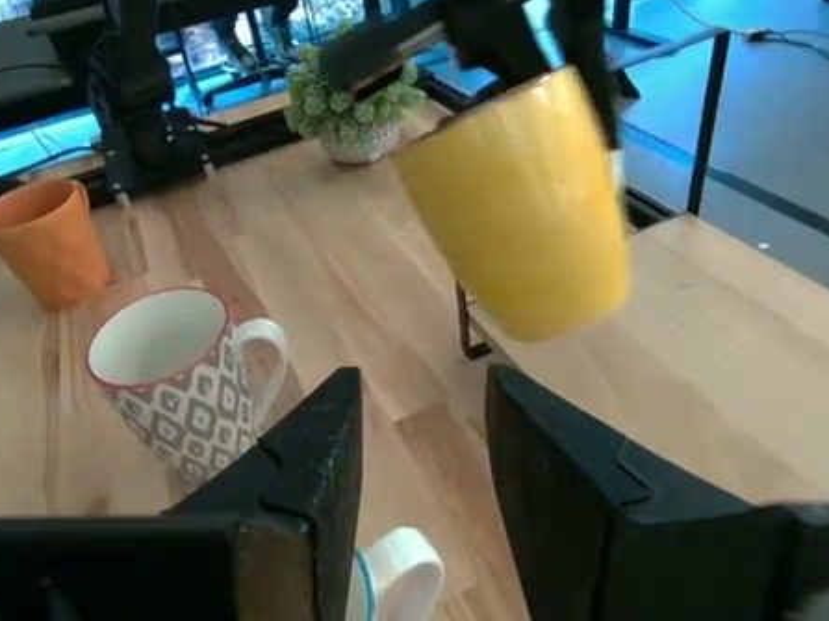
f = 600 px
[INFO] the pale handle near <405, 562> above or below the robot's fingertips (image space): below
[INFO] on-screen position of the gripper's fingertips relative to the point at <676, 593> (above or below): above
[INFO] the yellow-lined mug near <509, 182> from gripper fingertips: 147 mm
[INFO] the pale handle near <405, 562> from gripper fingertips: 150 mm
